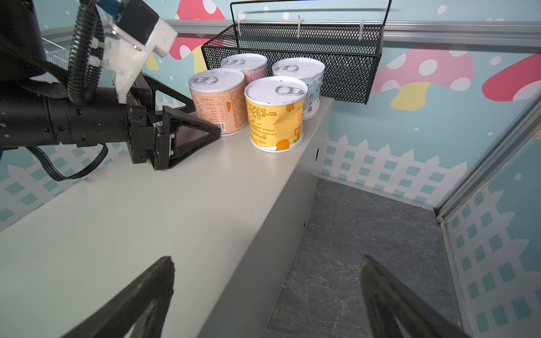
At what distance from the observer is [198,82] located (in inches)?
9.97

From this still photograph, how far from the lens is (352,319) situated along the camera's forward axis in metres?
0.397

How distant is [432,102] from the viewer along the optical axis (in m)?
0.453

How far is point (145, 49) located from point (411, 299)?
253mm

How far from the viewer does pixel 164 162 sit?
0.216 meters

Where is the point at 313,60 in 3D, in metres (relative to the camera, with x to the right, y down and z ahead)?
(0.072, -0.143, 0.287)

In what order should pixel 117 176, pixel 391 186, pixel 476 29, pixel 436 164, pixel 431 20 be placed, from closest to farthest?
1. pixel 117 176
2. pixel 476 29
3. pixel 431 20
4. pixel 436 164
5. pixel 391 186

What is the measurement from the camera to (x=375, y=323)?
82 mm

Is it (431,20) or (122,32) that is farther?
(431,20)

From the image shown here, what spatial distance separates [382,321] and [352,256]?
47.2 cm

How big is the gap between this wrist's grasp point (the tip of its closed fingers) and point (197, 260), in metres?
0.080

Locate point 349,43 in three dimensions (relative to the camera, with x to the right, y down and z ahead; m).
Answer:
(0.191, -0.253, 0.434)

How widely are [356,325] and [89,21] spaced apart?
578 millimetres

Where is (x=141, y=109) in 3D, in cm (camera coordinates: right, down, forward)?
(-12.4, -4.8, 18.9)

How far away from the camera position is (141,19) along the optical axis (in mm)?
174

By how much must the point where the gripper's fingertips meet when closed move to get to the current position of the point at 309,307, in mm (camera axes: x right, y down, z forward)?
(96, 249, 320)

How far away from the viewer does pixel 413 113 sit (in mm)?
481

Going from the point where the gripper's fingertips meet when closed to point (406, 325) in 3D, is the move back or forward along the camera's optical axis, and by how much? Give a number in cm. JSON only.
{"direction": "back", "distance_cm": 3.0}

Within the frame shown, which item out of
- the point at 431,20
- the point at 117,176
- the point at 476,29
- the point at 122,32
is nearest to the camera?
the point at 122,32

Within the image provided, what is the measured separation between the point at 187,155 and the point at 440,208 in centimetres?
73.7

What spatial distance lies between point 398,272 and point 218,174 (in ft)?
1.651

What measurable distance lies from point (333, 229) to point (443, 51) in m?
0.458

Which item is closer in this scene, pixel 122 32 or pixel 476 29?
pixel 122 32

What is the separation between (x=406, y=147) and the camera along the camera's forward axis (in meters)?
0.537

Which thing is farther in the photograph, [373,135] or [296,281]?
[373,135]

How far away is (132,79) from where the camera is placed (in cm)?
19.1

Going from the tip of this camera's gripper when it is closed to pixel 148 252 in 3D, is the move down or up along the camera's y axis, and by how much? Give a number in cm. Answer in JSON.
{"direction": "down", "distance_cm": 1.9}
